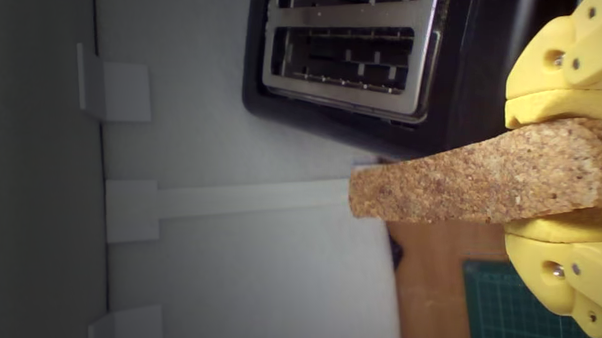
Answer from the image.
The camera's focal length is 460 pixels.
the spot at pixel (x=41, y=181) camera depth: 40.4 cm
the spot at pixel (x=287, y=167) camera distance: 67.9 cm
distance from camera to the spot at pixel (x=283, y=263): 67.7 cm
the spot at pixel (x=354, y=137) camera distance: 42.9 cm
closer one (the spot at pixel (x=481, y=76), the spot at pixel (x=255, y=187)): the spot at pixel (x=481, y=76)
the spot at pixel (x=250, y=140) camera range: 64.6 cm
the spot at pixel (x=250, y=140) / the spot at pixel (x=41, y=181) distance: 29.7 cm
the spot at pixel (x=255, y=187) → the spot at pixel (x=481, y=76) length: 37.2 cm
